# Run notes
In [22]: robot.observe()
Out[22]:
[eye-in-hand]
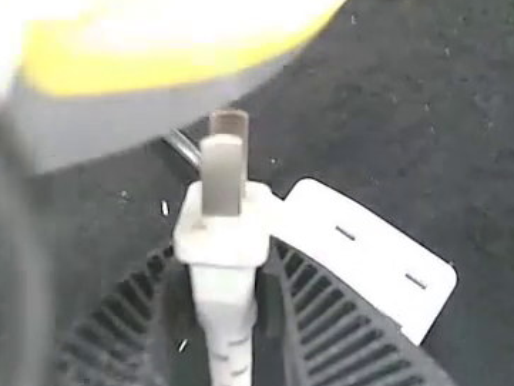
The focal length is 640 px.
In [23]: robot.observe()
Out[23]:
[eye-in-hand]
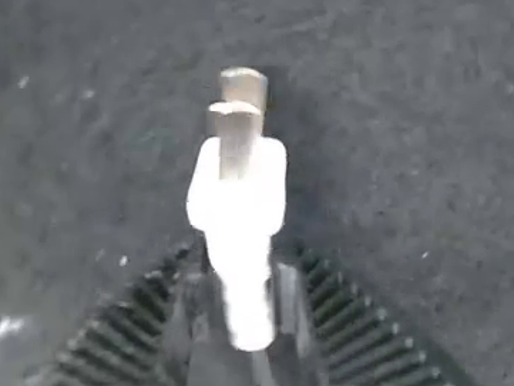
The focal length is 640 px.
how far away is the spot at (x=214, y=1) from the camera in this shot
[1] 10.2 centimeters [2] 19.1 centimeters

[1] 10.2 centimeters

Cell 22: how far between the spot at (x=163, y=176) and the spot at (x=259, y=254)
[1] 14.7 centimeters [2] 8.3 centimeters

[2] 8.3 centimeters

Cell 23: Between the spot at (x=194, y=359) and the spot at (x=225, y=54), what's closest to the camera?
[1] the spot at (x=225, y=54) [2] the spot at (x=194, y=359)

[1] the spot at (x=225, y=54)

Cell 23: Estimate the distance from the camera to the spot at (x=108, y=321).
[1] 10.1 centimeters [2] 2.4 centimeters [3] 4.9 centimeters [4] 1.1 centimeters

[1] 10.1 centimeters

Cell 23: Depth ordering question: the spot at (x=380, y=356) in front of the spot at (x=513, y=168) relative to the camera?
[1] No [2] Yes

[2] Yes

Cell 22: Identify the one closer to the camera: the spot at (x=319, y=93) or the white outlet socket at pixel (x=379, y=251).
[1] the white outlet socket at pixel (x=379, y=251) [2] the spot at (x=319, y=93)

[1] the white outlet socket at pixel (x=379, y=251)

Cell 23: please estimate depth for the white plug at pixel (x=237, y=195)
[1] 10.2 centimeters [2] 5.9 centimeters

[1] 10.2 centimeters

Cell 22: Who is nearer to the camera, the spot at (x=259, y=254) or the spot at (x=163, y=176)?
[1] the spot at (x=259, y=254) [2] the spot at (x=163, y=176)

[1] the spot at (x=259, y=254)

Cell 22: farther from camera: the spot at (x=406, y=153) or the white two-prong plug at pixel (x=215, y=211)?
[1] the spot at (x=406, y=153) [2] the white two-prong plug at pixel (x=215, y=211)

[1] the spot at (x=406, y=153)

